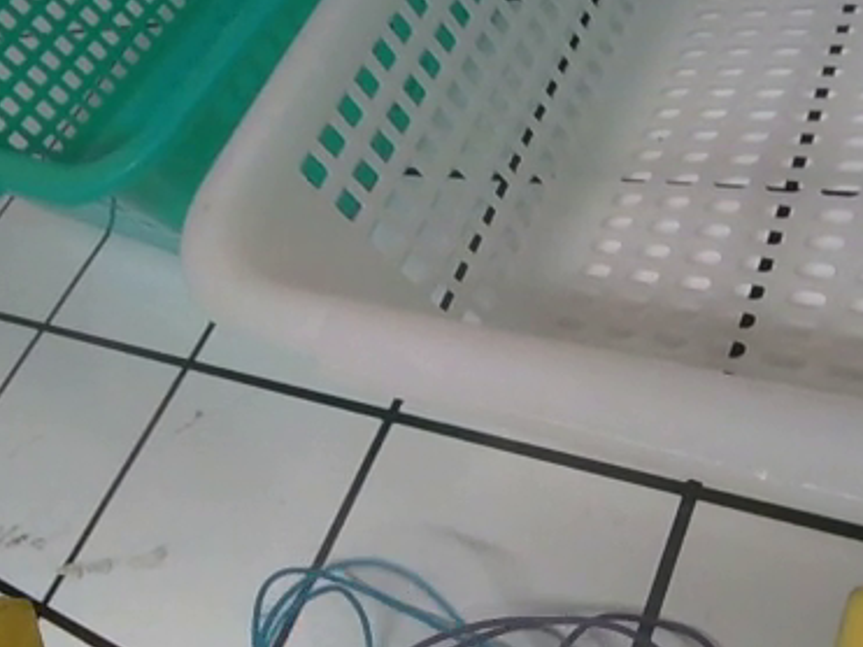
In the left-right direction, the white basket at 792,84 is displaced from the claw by 11.8 cm to the right.
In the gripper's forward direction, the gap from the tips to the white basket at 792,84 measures 23.0 cm.
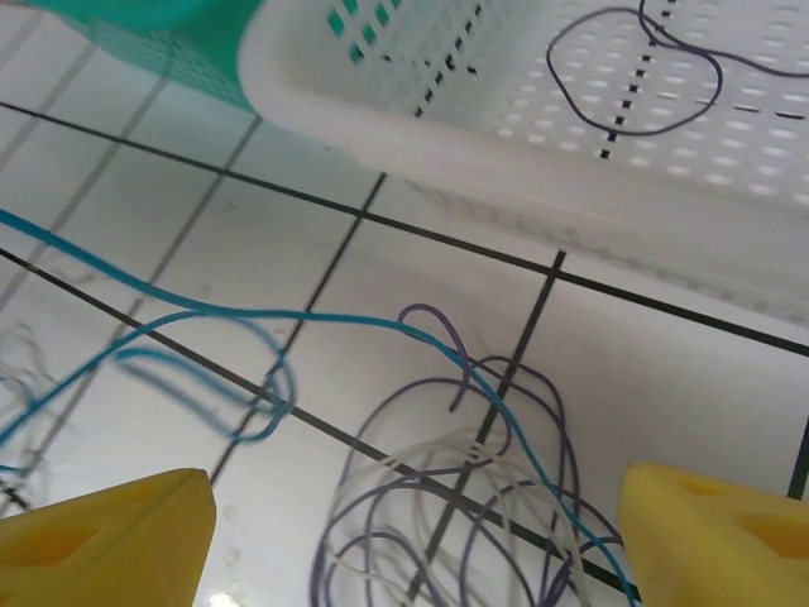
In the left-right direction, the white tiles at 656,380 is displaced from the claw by 9.1 cm to the right.
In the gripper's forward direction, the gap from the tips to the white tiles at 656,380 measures 8.6 cm.
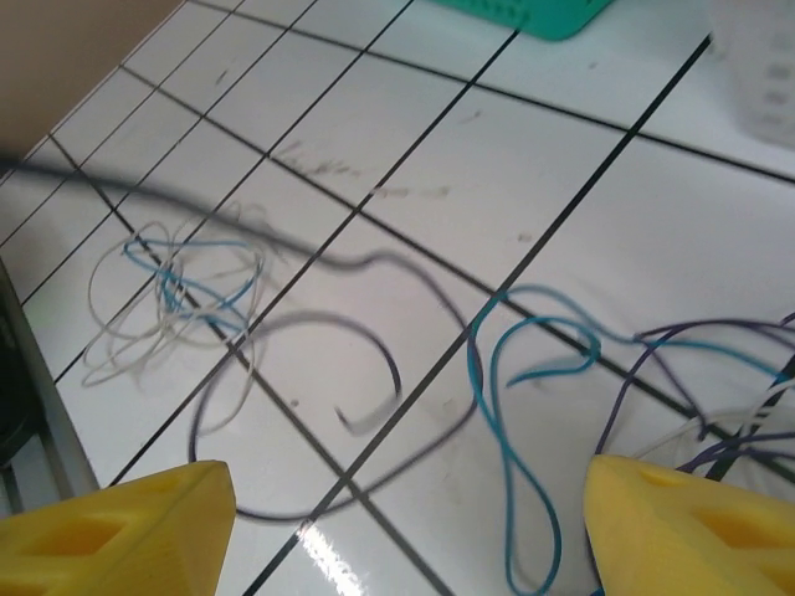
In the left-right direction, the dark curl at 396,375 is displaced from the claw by 0.3 cm to the left.
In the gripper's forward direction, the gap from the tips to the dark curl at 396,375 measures 11.0 cm.
